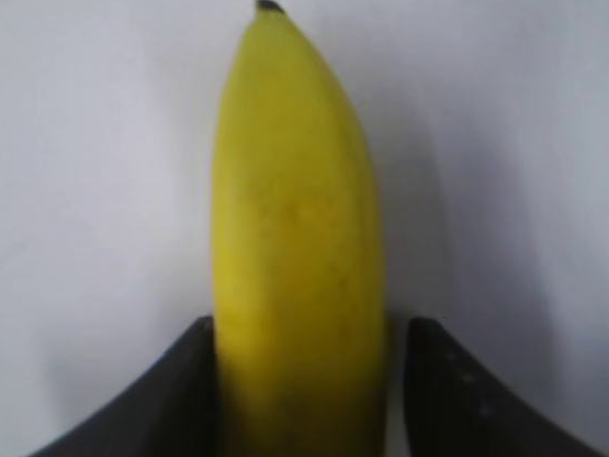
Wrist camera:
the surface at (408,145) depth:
5.3 in
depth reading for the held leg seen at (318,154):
no held leg in view
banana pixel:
(294,265)
